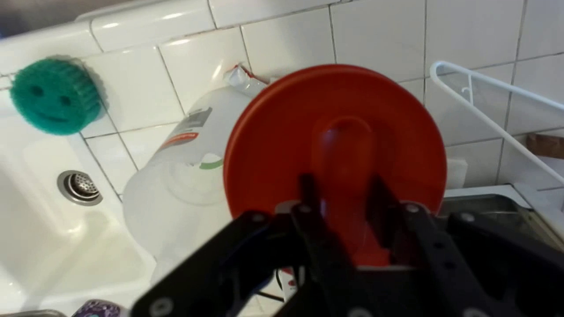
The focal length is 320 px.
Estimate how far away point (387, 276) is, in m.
0.093
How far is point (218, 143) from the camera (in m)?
0.312
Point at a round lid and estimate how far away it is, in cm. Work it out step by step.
Position in the image: (269, 141)
Endpoints: (238, 120), (442, 196)
Size in pixels = √((442 - 238)² + (196 - 120)²) = 218 px
True size ≈ 11.1 cm
Distance from the camera = focal length × true size / size in pixels = 320 × 11.1 / 218 = 16.3 cm
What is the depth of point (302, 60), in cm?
42.0
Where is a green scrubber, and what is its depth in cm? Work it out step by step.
Position in the image: (55, 96)
Endpoints: (22, 116), (91, 77)
Size in pixels = √((91 - 22)² + (116 - 77)²) = 79 px
True size ≈ 10.2 cm
Distance from the camera = focal length × true size / size in pixels = 320 × 10.2 / 79 = 41.3 cm
